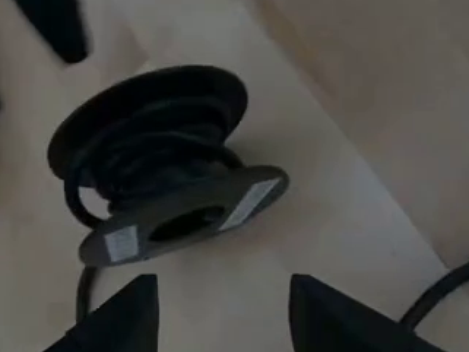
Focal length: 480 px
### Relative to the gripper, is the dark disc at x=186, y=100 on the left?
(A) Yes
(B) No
A

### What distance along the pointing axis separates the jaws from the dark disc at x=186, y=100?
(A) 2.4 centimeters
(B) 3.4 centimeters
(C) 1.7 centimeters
B

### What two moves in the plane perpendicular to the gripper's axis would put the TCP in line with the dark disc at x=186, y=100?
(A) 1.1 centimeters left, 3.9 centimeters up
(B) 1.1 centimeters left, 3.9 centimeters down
A

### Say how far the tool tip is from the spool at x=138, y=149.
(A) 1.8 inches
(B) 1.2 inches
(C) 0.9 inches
A

